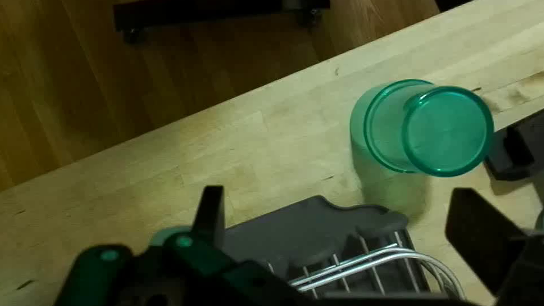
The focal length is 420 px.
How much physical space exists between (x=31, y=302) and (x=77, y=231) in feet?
0.325

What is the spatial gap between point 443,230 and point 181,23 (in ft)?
3.337

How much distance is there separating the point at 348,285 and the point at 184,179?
8.06 inches

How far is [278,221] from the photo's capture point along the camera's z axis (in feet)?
1.449

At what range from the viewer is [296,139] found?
440 millimetres

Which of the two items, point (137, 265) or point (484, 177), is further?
point (484, 177)

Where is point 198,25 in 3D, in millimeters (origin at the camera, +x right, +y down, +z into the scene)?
(-235, -405, 1321)

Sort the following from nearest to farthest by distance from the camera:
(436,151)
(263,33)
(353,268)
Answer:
(436,151) < (353,268) < (263,33)

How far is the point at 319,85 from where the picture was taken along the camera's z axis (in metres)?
0.436

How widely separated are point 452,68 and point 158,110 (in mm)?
1062

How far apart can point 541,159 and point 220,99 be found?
1.043m

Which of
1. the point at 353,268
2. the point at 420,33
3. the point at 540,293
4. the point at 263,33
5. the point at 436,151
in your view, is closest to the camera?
the point at 540,293

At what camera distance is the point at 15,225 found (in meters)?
0.446

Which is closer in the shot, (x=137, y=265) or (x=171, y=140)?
(x=137, y=265)

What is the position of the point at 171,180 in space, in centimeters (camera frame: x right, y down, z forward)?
(-10.8, 2.9, 44.3)

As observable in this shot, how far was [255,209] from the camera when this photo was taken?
0.447 metres

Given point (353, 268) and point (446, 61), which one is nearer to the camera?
point (353, 268)

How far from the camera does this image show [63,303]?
0.289 ft

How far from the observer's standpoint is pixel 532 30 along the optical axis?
0.431 m

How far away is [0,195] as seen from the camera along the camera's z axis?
44.3cm

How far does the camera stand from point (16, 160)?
1.349 metres

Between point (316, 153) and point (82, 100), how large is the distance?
112.6 centimetres

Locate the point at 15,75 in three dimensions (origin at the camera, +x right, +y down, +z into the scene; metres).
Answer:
(-0.837, -0.254, 1.328)
